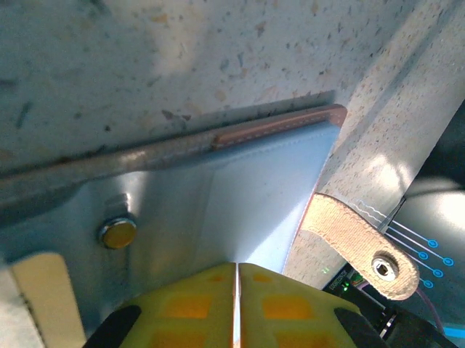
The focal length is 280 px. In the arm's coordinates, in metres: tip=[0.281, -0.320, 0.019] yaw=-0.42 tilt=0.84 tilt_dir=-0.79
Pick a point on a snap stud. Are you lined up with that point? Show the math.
Snap stud: pixel (118, 233)
Where the gripper would land if it went straight down: (219, 262)
Offset right in the picture ≈ -0.025 m
Offset up in the picture ≈ 0.046 m
Picture right, in the arm's axes = (cos(yaw), sin(yaw)) = (cos(-0.42), sin(-0.42)) = (0.913, -0.408)
Picture up, in the arm's axes = (-sin(yaw), cos(yaw)) = (0.408, 0.913)
Move = offset right · picture right + offset up · picture up = -0.025 · (0.913, -0.408) + 0.046 · (0.408, 0.913) = (-0.004, 0.052) m
Target = tip + move = (0.281, -0.320) + (-0.004, 0.052) = (0.277, -0.268) m
Distance to move = √((-0.004)² + 0.052²) = 0.052 m
Lined up (within 0.02 m)? 0.052 ≥ 0.02, so no
